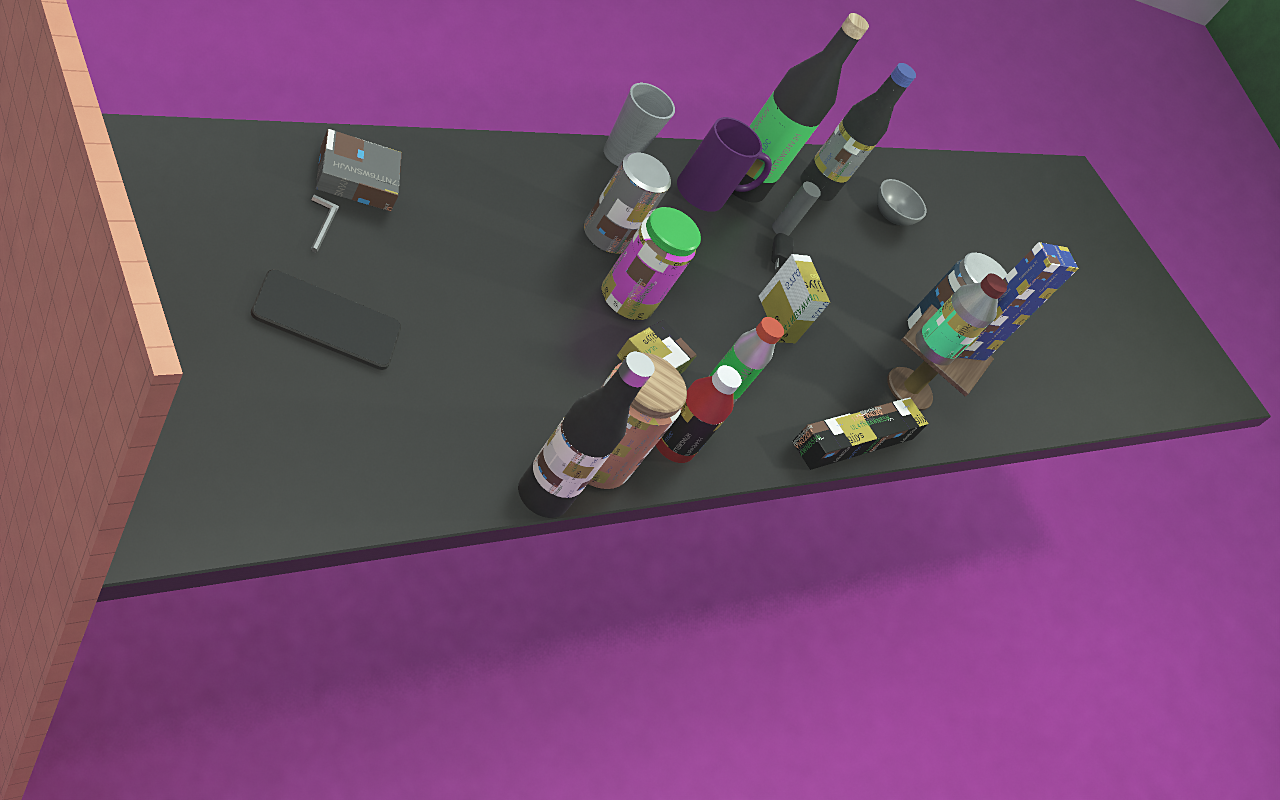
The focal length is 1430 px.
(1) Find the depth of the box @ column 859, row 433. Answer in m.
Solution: 1.76
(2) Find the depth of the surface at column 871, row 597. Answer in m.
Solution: 2.75
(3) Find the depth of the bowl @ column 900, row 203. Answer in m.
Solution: 2.17
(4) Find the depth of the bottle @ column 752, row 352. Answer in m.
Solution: 1.66
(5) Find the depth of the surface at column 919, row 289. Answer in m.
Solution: 2.07
